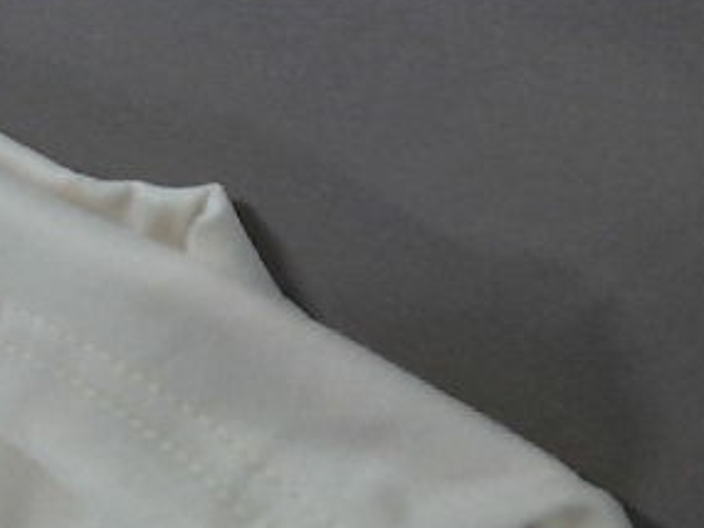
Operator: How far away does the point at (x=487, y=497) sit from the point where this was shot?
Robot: 6.1 in
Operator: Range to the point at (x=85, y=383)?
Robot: 7.0 in
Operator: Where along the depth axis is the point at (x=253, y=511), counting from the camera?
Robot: 6.5 in
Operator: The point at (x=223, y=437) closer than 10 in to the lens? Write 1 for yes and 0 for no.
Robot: 1
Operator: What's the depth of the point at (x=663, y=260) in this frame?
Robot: 6.2 in
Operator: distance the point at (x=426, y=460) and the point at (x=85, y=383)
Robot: 2.2 in
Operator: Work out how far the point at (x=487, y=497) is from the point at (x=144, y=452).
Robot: 2.1 in
